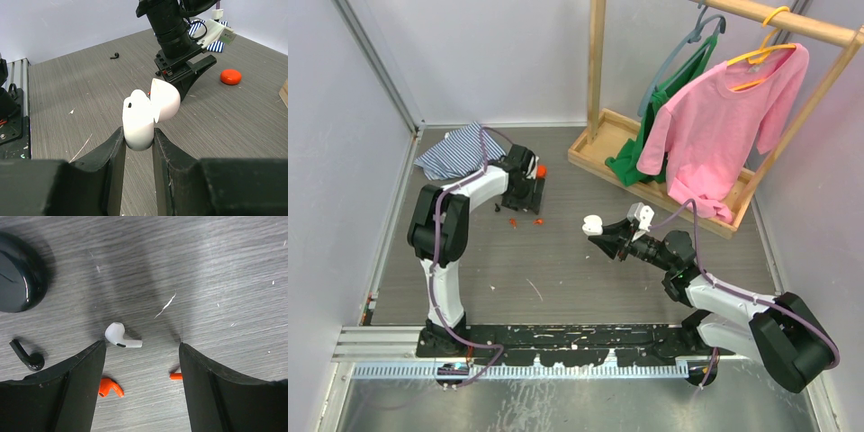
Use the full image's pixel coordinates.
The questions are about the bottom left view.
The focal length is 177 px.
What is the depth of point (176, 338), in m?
0.151
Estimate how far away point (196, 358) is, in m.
0.103
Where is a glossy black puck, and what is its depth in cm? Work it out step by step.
Location: (18, 272)
Endpoints: (24, 242), (24, 310)
Apparent span = 310 - 242 = 68 px
True span ≈ 4.1 cm
Depth = focal length * true span / apparent span = 177 * 4.1 / 68 = 10.7 cm
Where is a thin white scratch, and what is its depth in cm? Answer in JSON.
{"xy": [166, 305], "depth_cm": 13.6}
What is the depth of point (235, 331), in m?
0.151
